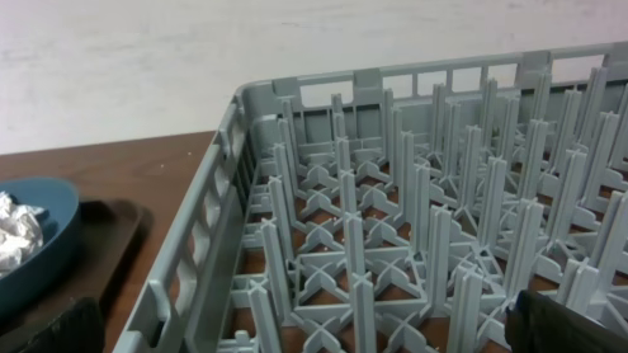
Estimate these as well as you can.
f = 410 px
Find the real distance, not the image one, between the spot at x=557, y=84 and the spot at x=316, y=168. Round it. 30 cm.
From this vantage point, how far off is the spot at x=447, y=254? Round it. 27 cm.
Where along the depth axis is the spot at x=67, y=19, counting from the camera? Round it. 54 cm.
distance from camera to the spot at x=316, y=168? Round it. 45 cm.
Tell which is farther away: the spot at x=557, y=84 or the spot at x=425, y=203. The spot at x=557, y=84.
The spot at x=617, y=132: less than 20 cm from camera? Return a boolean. False
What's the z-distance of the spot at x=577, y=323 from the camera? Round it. 8 cm.
